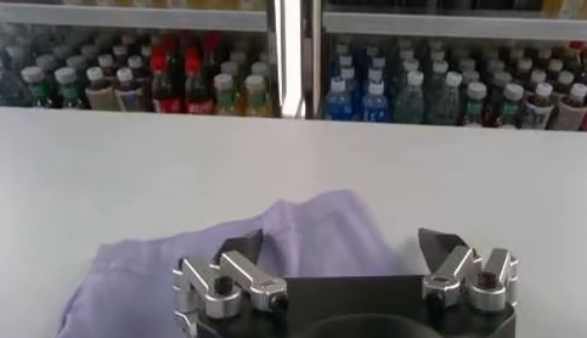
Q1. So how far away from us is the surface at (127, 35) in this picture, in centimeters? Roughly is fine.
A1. 110 cm

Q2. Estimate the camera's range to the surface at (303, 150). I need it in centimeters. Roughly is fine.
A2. 29 cm

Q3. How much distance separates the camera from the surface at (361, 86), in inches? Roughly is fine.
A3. 36 in

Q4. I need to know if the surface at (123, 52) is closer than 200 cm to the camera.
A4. yes

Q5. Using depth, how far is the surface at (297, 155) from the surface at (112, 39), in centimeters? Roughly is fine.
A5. 100 cm

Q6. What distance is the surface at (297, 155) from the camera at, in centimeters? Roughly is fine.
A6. 28 cm

